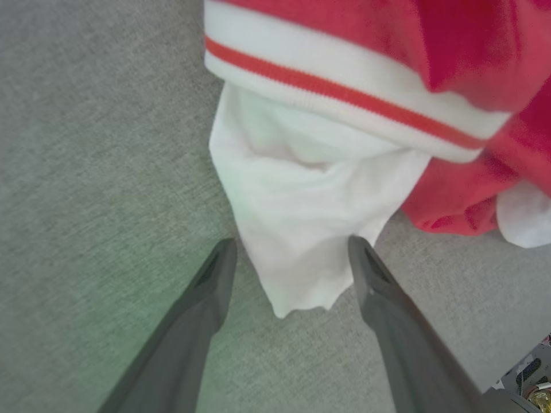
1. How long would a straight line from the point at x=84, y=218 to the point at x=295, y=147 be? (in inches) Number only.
3.0
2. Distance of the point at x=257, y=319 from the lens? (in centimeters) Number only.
11.4
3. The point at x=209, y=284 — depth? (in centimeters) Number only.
7.9
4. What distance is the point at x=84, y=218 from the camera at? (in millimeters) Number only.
100
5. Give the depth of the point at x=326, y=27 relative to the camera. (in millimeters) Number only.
62
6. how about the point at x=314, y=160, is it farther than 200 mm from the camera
no
